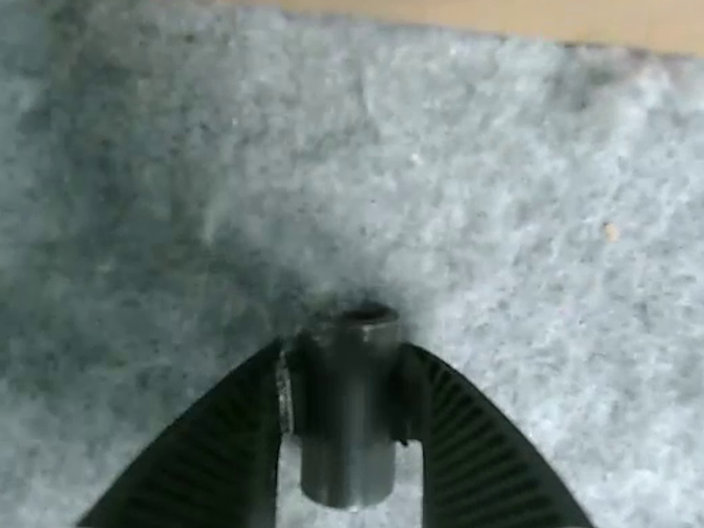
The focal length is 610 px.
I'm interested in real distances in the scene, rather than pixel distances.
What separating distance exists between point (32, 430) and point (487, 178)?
99mm

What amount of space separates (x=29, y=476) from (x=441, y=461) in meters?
0.080

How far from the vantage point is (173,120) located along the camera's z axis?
4.70 inches

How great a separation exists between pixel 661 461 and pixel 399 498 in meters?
0.053

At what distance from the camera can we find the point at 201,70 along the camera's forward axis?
119 mm

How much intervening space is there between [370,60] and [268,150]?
27 millimetres

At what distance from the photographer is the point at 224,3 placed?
119mm

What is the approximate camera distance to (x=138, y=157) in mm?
119

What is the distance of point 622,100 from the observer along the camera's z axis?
0.119 meters

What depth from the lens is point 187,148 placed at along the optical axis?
119 mm

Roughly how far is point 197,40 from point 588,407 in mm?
105

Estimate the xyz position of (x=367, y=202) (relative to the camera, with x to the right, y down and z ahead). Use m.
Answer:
(0.003, -0.012, 0.120)

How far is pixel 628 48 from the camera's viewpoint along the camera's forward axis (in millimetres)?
118

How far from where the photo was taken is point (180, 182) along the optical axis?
0.119m

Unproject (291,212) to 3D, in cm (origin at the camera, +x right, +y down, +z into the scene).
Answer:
(-1.2, -1.0, 12.0)

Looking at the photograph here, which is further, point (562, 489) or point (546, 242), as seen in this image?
point (546, 242)

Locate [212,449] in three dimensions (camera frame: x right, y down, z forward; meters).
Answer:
(-0.021, 0.028, 0.094)

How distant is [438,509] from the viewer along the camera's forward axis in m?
0.086

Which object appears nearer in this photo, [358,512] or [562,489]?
[562,489]

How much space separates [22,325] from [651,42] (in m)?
0.131

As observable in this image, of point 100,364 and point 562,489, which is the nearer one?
point 562,489
